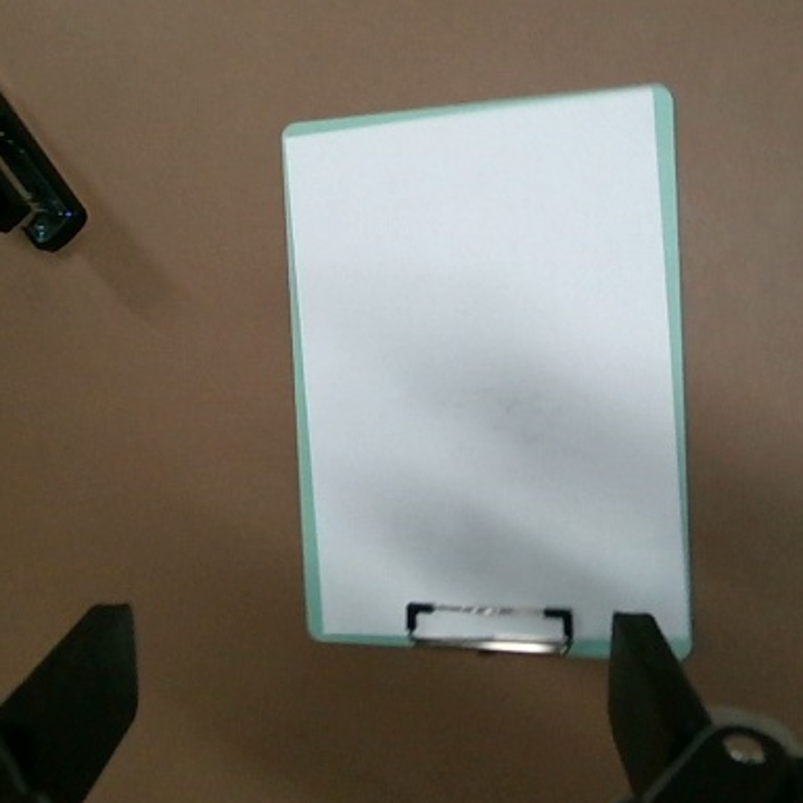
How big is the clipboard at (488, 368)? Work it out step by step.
True size ≈ 30.5 cm
Edge pixels: (476, 106), (501, 649)
Apparent size = √((501 − 476)² + (649 − 106)²) = 544 px
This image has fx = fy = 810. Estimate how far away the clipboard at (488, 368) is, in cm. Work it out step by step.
Distance = focal length × true size / apparent size = 810 × 30.5 / 544 = 45.4 cm
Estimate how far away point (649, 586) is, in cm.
43.9
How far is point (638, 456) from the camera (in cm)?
43.8
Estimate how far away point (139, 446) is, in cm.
51.4
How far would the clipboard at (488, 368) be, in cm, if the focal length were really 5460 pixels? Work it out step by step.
Distance = focal length × true size / apparent size = 5460 × 30.5 / 544 = 306.1 cm
